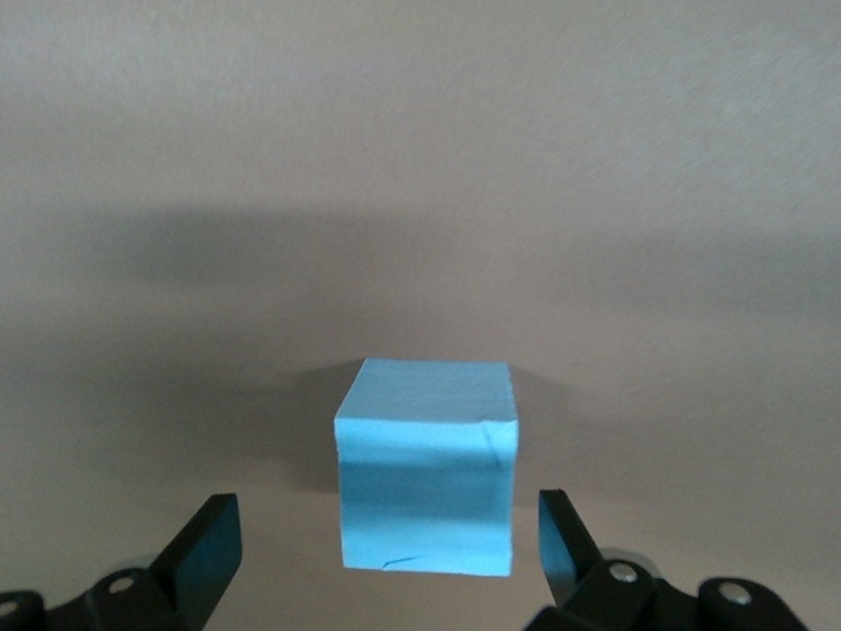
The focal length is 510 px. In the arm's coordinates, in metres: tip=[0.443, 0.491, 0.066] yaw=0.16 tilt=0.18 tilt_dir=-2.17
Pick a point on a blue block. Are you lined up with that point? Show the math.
Blue block: at (425, 427)
Going straight down, the gripper lands at: (390, 502)
Offset right in the image ≈ 0.011 m
Offset up in the image ≈ 0.027 m
Image right, in the arm's axes = (cos(yaw), sin(yaw)) = (cos(0.16), sin(0.16)) = (0.987, 0.159)
Image up, in the arm's axes = (-sin(yaw), cos(yaw)) = (-0.159, 0.987)
Move = offset right × image right + offset up × image up = 0.011 × (0.987, 0.159) + 0.027 × (-0.159, 0.987) = (0.007, 0.028) m
Target = tip + move = (0.443, 0.491) + (0.007, 0.028) = (0.450, 0.519) m
Distance to move = √(0.007² + 0.028²) = 0.029 m
Lined up (within 0.02 m)? 0.029 ≥ 0.02, so no
